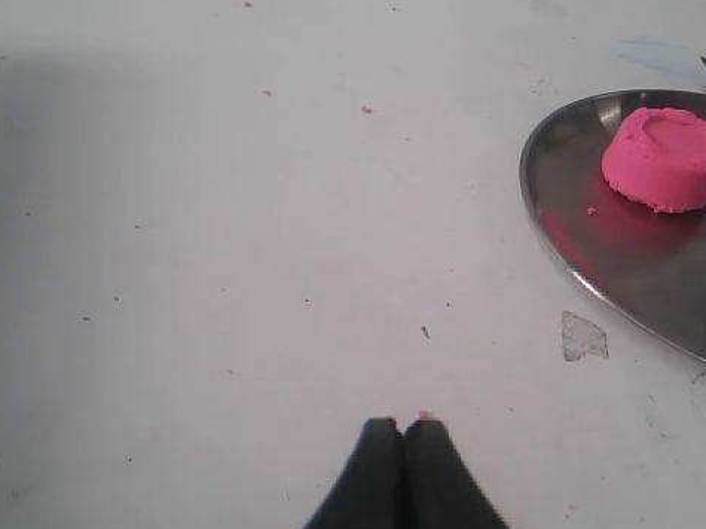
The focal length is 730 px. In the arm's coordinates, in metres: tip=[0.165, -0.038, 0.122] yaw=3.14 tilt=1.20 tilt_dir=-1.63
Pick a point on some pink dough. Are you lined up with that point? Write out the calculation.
Pink dough: pixel (666, 161)
Where the gripper would land if lowered vertically: below the picture
Offset right in the picture ≈ 0.160 m
Offset up in the picture ≈ 0.268 m
Picture right, in the arm's axes = (cos(yaw), sin(yaw)) = (cos(3.14), sin(3.14)) = (-1.000, 0.002)
Picture up, in the arm's axes = (-sin(yaw), cos(yaw)) = (-0.002, -1.000)
Move = offset right × picture right + offset up × picture up = 0.160 × (-1.000, 0.002) + 0.268 × (-0.002, -1.000) = (-0.161, -0.268) m
Goal = tip + move = (0.165, -0.038) + (-0.161, -0.268) = (0.004, -0.306) m
Length of the move = √((-0.161)² + (-0.268)²) = 0.313 m
Lined up (within 0.02 m)? 0.313 ≥ 0.02, so no
